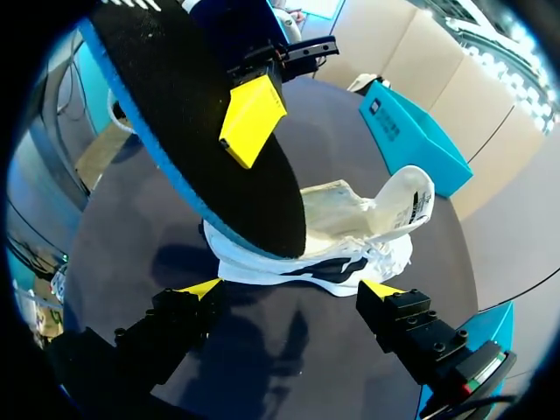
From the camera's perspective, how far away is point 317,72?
1442 millimetres

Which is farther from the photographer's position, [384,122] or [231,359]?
[384,122]

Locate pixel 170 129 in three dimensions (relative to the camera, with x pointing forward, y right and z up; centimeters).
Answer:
(4.0, -3.5, 2.4)

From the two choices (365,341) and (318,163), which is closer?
(365,341)

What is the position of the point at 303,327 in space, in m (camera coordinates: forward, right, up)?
(0.198, 0.014, -0.140)

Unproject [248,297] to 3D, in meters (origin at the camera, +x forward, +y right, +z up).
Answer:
(0.202, -0.053, -0.100)

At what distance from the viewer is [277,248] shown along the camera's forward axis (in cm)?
8.5

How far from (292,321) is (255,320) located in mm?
46

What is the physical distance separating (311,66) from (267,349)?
0.285m

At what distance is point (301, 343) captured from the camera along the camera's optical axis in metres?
0.187

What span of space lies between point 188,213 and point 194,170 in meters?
0.220

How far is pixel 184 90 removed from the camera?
44 millimetres

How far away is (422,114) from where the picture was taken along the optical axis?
1.783 feet

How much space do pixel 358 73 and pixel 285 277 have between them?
6.699 ft

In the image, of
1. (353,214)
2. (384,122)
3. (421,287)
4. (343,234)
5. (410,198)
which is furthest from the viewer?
(384,122)

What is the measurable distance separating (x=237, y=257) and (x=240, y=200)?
102mm

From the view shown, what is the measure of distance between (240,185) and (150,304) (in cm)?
21.7

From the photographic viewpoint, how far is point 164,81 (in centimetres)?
3.6

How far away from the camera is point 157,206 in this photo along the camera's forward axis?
223 mm

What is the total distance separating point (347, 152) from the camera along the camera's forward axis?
15.79 inches

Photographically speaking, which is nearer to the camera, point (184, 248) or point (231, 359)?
point (231, 359)

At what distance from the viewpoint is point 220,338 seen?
0.549 feet

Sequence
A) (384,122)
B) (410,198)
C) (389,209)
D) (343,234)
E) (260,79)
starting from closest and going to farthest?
1. (260,79)
2. (410,198)
3. (389,209)
4. (343,234)
5. (384,122)
